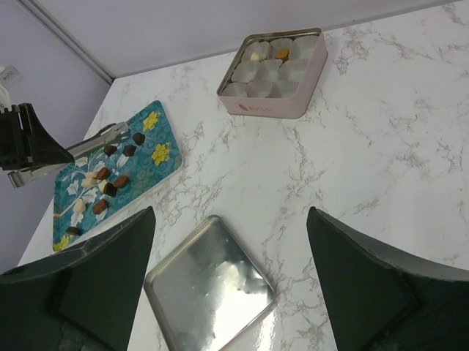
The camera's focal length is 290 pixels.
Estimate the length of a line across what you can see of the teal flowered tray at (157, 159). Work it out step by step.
Real size ≈ 37.8 cm
Edge pixels: (54, 218), (172, 130)
Apparent size = √((172 - 54)² + (218 - 130)²) = 147 px
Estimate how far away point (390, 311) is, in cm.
7.1
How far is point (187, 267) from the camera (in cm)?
49.3
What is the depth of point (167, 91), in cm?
78.0
